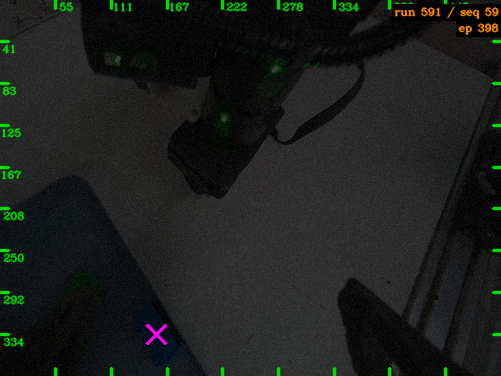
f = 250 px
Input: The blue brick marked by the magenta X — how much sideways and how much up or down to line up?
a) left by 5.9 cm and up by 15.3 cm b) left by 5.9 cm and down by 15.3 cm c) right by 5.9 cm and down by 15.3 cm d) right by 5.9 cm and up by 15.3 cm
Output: b
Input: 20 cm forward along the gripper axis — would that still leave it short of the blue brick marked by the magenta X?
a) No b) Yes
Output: a
